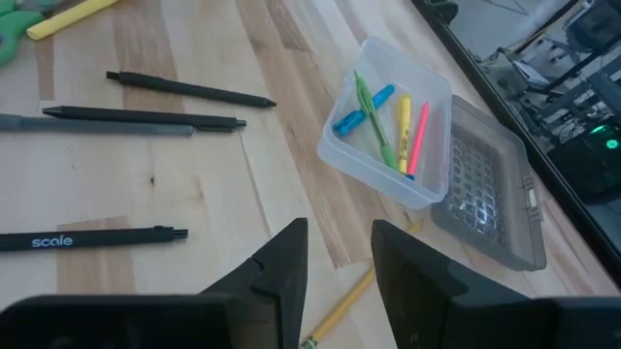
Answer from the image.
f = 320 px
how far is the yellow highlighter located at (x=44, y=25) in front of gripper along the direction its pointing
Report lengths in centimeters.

About 18.0 centimeters.

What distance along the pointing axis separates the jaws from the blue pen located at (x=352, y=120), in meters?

Around 0.241 meters forward.

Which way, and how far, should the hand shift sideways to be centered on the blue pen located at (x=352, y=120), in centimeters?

That's 3.3 centimeters right.

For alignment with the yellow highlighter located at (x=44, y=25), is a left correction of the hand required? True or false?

true

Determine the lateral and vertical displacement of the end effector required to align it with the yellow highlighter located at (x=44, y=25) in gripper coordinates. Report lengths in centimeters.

It's 22.5 centimeters left and 8.1 centimeters up in the gripper's frame.

